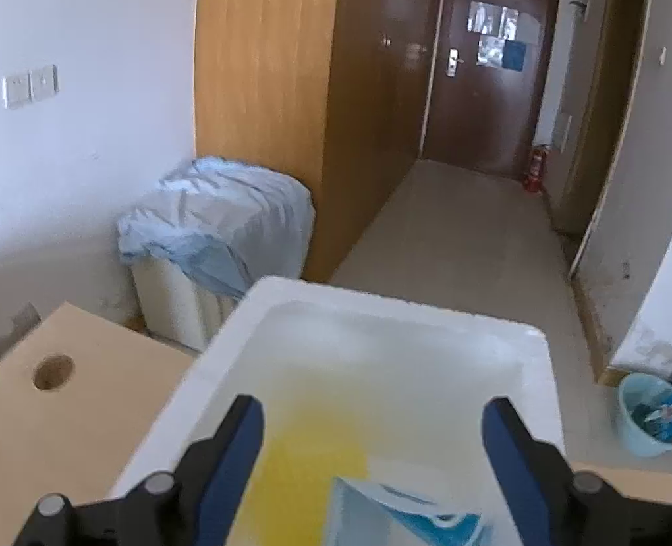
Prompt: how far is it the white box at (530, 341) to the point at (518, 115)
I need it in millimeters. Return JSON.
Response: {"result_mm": 3634}

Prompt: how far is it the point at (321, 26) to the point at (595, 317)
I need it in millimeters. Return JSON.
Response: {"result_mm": 1630}

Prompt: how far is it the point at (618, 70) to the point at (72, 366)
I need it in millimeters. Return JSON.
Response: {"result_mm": 2817}

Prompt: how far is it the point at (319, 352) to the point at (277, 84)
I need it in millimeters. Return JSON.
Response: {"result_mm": 1336}

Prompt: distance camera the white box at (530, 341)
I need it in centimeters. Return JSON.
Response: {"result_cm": 20.6}

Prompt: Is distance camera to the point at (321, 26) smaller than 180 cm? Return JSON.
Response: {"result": true}

